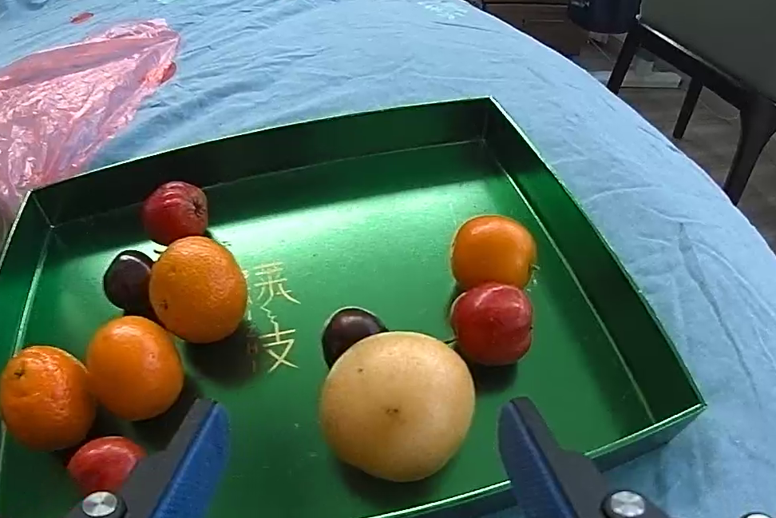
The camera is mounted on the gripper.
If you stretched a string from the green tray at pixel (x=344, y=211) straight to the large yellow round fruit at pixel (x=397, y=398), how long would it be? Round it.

14 cm.

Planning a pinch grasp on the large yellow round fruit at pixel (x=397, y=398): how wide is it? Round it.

5 cm.

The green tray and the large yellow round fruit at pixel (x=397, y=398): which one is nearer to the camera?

The large yellow round fruit.

